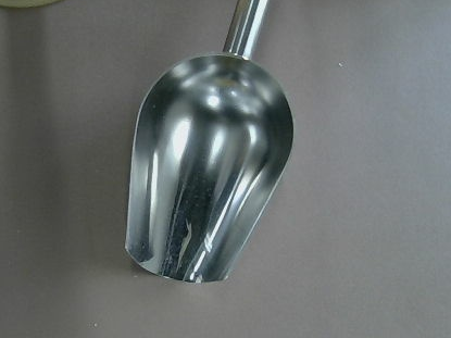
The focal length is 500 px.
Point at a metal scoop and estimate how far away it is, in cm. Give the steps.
Location: (204, 186)
Edges: (136, 117), (292, 134)
Apparent size = √((292 - 136)² + (134 - 117)²) = 157 px
Physical size ≈ 9.7 cm
Distance = focal length · physical size / apparent size = 500 · 9.7 / 157 = 30.9 cm
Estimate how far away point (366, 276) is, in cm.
35.2
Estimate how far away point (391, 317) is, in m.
0.352
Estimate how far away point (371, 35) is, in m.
0.350
